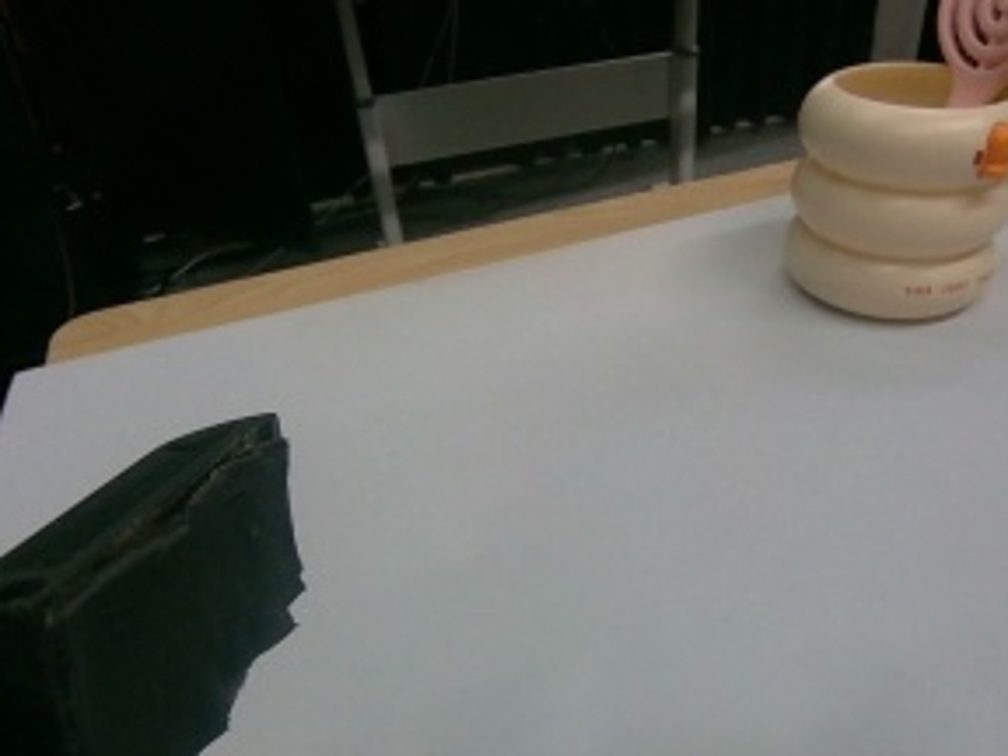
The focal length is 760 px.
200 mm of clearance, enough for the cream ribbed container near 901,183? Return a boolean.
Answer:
True
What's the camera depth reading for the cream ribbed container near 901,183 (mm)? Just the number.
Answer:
320
